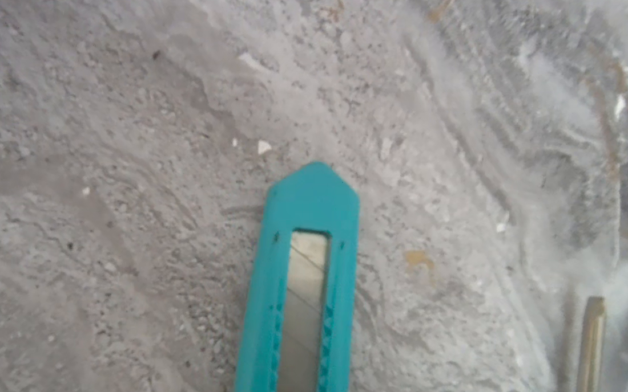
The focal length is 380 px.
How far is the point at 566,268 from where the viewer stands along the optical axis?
0.119 metres

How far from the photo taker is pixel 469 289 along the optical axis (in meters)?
0.111

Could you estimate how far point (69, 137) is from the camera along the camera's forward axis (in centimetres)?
9.5

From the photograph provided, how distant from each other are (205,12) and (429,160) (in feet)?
0.236

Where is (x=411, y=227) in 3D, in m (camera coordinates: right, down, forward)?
(0.027, 0.009, 0.111)

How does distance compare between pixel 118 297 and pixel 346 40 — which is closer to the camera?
pixel 118 297

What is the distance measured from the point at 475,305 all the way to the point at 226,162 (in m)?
0.079

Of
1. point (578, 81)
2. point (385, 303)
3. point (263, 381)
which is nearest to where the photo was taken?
point (263, 381)

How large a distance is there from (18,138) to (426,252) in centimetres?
11.0

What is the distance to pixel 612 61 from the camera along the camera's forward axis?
0.135 m

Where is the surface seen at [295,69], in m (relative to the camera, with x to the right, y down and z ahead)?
(-0.006, -0.031, 0.112)

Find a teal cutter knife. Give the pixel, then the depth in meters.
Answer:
[293, 325], 0.087 meters

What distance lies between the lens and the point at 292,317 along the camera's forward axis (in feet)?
0.287

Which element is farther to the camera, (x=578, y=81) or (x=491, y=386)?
(x=578, y=81)

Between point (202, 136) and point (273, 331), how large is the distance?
0.168ft

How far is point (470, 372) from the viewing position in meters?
0.107

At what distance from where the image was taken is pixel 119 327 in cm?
8.9

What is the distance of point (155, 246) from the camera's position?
9.5cm
